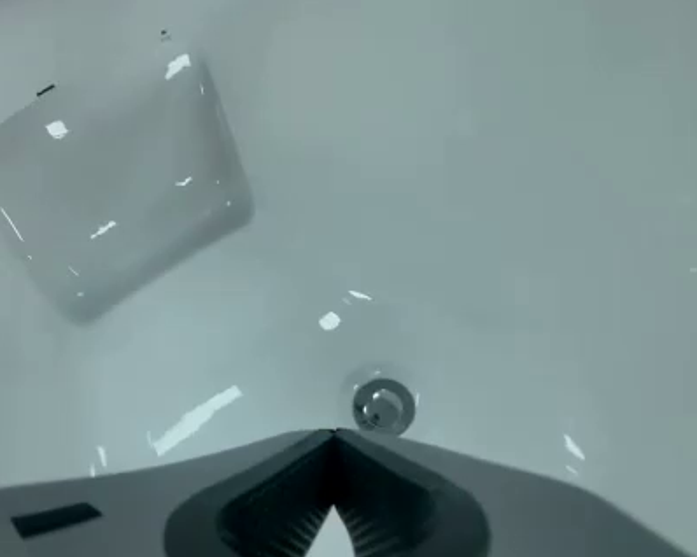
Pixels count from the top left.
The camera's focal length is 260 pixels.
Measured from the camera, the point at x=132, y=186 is 40.5 centimeters away.
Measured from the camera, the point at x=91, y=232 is 37.3 centimeters away.
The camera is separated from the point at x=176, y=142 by 42.0 centimeters.
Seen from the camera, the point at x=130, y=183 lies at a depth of 40.4 centimeters.
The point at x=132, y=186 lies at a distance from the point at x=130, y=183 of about 0.9 centimeters.
